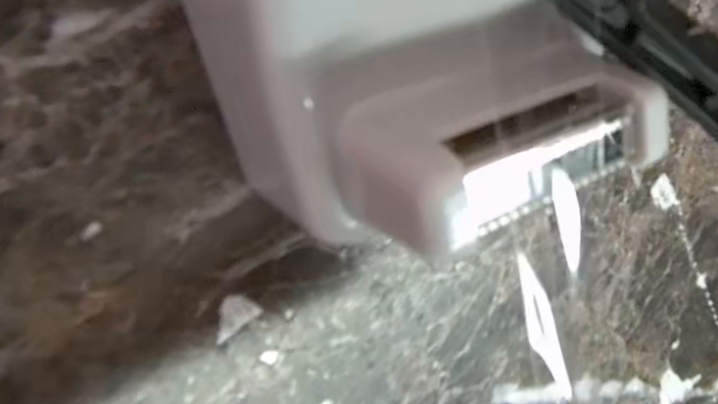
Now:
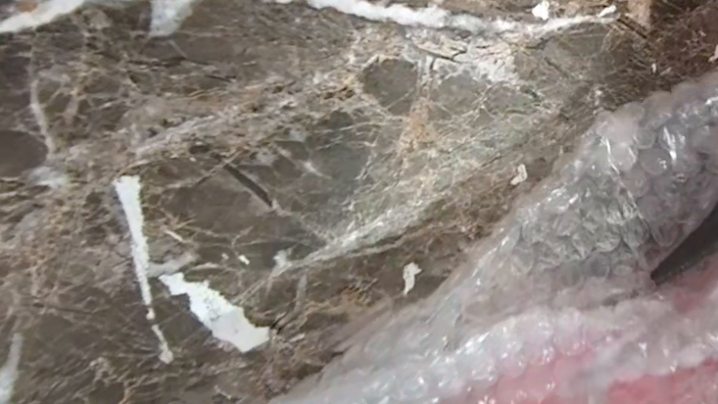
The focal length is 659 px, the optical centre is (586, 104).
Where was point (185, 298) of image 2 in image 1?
out of view
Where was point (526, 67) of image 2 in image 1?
out of view
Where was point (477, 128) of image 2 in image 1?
out of view
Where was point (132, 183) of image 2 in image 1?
out of view
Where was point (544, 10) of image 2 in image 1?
out of view
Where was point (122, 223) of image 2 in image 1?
out of view
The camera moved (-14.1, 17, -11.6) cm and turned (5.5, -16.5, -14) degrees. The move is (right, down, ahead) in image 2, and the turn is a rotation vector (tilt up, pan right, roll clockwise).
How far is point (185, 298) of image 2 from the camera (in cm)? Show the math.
In image 1: out of view, so can't triangulate
Estimated depth ≈ 19.2 cm
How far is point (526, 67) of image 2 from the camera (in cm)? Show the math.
In image 1: out of view, so can't triangulate
Estimated depth ≈ 21.1 cm
